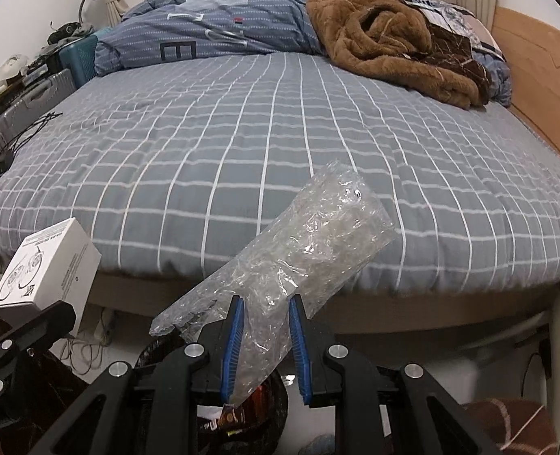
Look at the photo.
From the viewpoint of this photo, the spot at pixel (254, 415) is four hundred fourteen millimetres away.
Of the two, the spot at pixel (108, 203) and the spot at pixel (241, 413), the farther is the spot at pixel (241, 413).
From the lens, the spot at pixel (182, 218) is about two hundred thirty-two millimetres away.
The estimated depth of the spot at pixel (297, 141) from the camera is three hundred eight millimetres.
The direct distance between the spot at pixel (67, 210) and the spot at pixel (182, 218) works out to one hundred eighty-one millimetres.
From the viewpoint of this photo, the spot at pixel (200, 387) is fifty-eight millimetres away.
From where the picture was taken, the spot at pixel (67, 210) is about two hundred thirty-eight millimetres away.
